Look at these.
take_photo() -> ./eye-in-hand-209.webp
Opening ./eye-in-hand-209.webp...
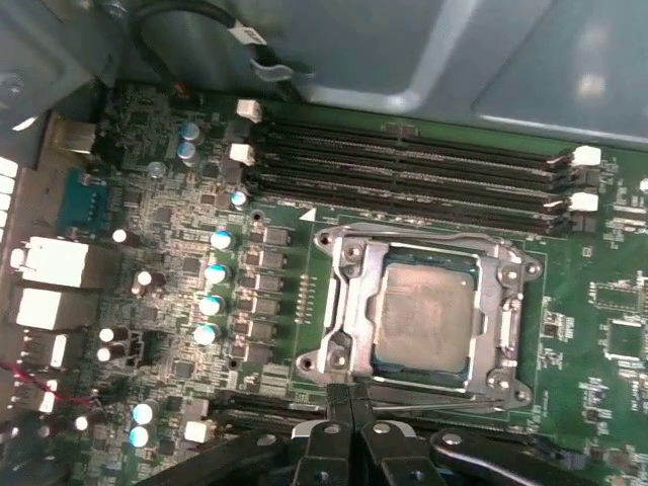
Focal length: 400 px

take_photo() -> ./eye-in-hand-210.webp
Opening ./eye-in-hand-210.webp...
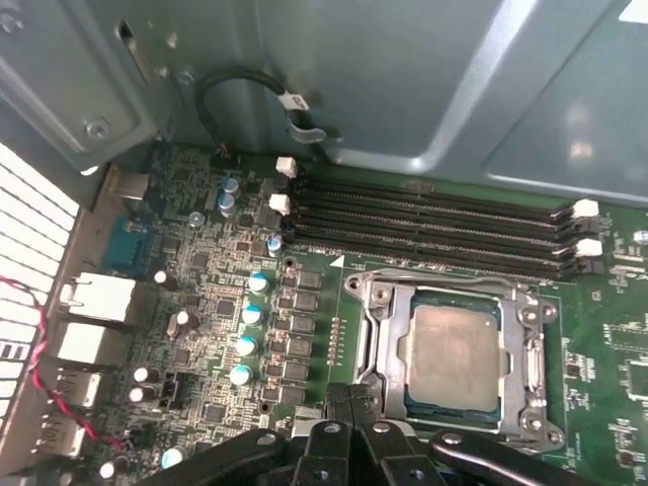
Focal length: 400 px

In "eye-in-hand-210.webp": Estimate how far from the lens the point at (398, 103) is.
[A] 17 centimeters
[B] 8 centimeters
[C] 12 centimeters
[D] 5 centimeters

A

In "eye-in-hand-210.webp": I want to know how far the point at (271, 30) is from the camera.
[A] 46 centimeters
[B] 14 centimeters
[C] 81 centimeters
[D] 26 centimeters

B

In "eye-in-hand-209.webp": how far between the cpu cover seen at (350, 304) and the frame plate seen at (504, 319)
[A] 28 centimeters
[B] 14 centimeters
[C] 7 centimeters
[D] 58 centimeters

C

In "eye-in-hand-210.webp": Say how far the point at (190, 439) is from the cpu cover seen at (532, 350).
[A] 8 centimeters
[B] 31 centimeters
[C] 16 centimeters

C

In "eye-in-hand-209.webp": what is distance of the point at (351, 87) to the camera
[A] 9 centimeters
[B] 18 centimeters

B

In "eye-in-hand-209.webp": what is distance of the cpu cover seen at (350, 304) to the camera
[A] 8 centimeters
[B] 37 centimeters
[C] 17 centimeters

C

